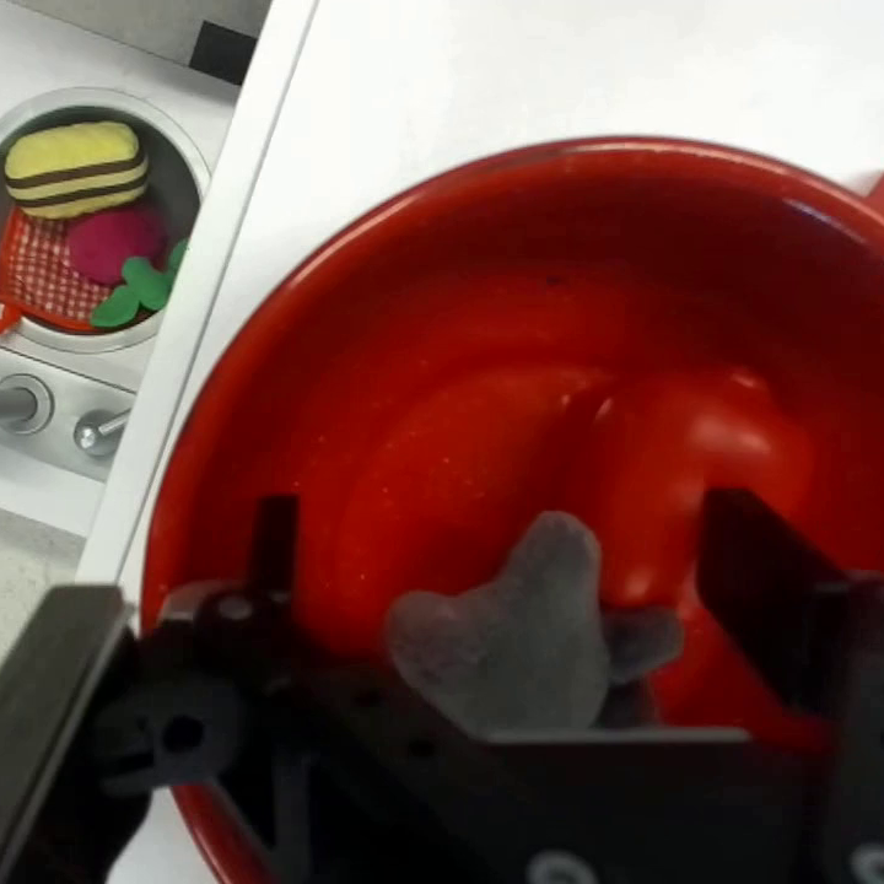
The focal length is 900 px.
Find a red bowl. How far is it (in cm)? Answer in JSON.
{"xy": [625, 321], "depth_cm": 18.3}
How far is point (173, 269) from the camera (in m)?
0.589
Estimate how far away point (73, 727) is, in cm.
9.6
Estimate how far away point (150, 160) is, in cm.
58.3
